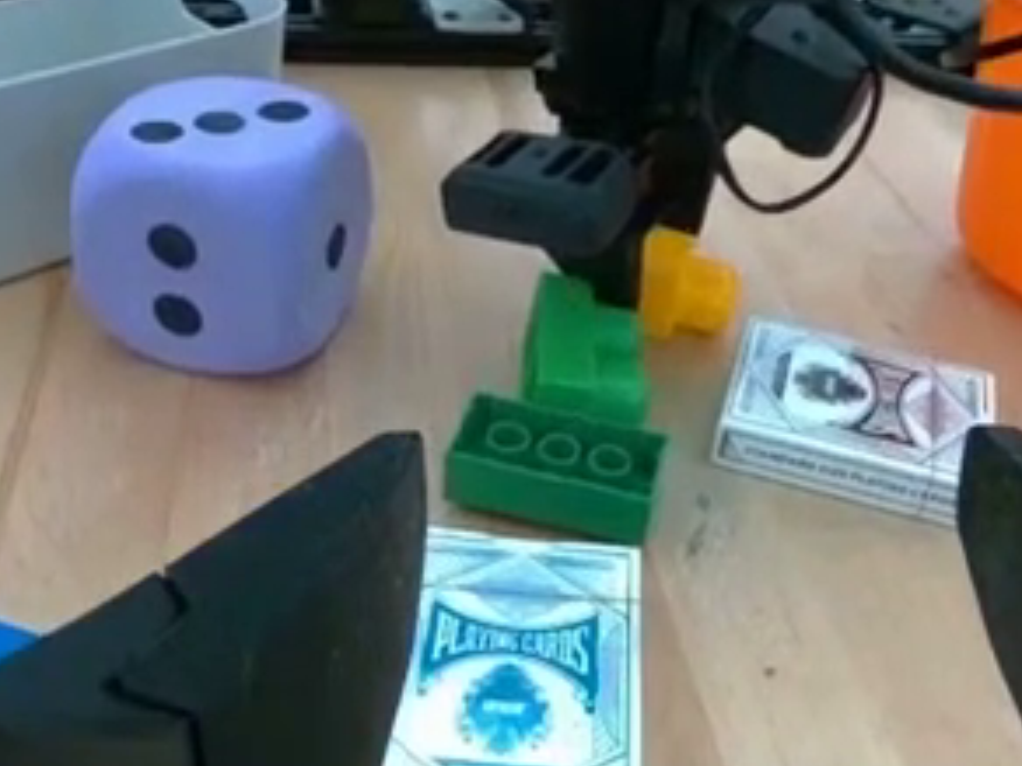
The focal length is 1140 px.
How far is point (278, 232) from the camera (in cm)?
36.2
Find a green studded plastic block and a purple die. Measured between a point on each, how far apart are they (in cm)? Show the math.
Green studded plastic block: at (586, 337), depth ≈ 38.0 cm
Purple die: at (218, 201), depth ≈ 35.3 cm
Difference across the image ≈ 12.3 cm
Depth difference = 38.0 - 35.3 = 2.7 cm
Straight-line distance = √(difference across the image² + depth difference²) = √(12.3² + 2.7²) = 12.6 cm
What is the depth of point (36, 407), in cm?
36.9
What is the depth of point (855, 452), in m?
0.364
